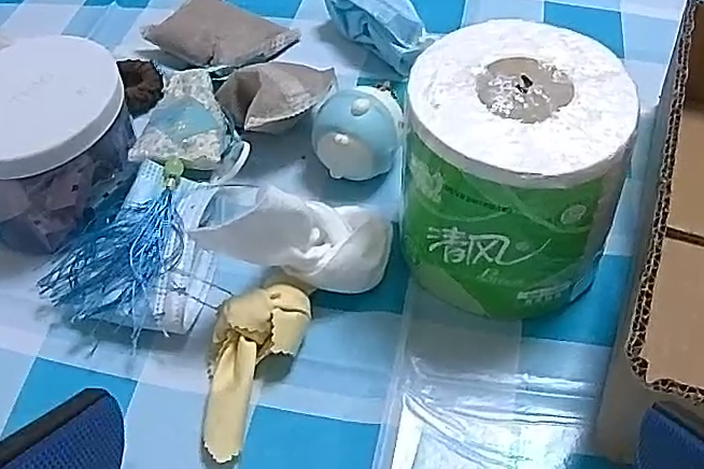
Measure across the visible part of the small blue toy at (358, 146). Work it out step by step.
Actual size ≈ 4.7 cm
Opposite edges: (358, 86), (358, 180)
Apparent size = 180 - 86 = 94 px
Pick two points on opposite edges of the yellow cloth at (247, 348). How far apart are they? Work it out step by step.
Actual size ≈ 7.0 cm
Opposite edges: (203, 426), (285, 283)
Apparent size = √((285 - 203)² + (426 - 283)²) = 165 px
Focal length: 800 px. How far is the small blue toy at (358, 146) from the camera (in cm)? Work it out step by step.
Distance from the camera = focal length · actual size / apparent size = 800 · 4.7 / 94 = 40.0 cm
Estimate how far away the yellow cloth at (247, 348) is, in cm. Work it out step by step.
Distance from the camera = focal length · actual size / apparent size = 800 · 7.0 / 165 = 33.9 cm
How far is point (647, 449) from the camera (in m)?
0.140
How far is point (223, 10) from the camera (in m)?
0.495
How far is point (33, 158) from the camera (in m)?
0.340
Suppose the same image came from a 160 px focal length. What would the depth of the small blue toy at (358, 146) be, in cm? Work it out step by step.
Distance from the camera = focal length · actual size / apparent size = 160 · 4.7 / 94 = 8.0 cm
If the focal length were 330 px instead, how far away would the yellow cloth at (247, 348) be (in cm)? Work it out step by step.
Distance from the camera = focal length · actual size / apparent size = 330 · 7.0 / 165 = 14.0 cm
